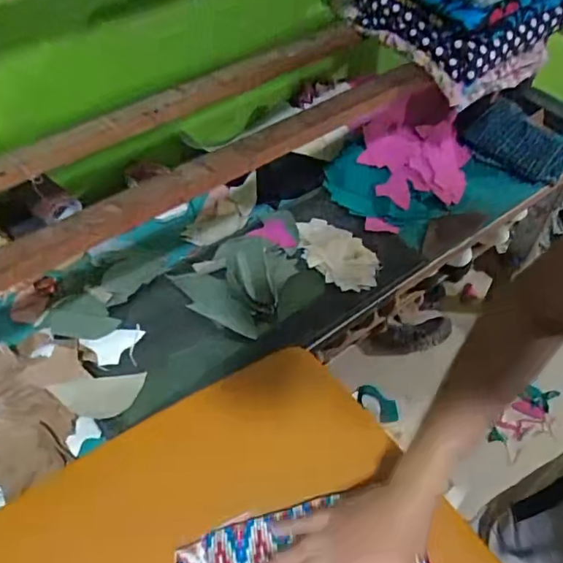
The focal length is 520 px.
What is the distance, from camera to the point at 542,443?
1279 mm

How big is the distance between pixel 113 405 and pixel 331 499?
327 mm

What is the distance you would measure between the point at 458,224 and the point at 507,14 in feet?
1.07

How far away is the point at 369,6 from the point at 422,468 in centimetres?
66.4

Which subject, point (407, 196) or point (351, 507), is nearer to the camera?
point (351, 507)

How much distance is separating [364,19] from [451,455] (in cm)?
66.2

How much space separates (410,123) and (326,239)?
1.039 feet

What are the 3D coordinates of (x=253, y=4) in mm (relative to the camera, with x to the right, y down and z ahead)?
(-54, -548, 1069)

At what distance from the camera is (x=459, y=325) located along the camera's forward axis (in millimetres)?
1433

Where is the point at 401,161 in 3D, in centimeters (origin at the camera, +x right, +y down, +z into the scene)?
(22.4, -22.2, 95.9)

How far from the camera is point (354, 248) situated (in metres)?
0.83

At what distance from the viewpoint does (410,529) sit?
403mm

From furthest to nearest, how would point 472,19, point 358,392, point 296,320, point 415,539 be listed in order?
point 358,392 > point 296,320 > point 472,19 > point 415,539

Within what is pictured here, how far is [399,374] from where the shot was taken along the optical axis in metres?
1.44

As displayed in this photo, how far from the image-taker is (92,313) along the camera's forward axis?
0.77 metres

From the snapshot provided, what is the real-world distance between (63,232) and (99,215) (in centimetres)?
4.2

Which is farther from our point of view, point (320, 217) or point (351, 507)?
point (320, 217)

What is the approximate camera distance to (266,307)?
755 mm

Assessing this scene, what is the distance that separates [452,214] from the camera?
36.31 inches

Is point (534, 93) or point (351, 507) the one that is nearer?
point (351, 507)

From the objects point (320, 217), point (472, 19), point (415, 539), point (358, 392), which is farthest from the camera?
point (358, 392)

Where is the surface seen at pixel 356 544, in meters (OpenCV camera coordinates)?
(0.061, 0.215, 0.409)

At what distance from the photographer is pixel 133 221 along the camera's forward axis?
567 mm
